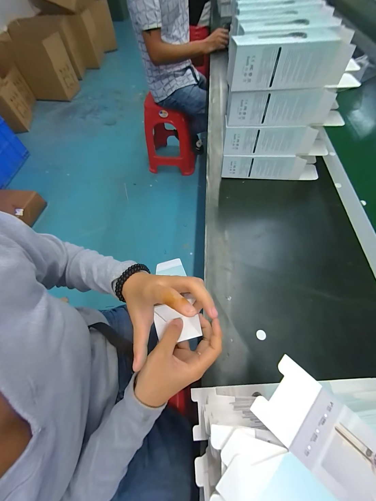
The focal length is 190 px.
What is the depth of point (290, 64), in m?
0.296
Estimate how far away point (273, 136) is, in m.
0.395
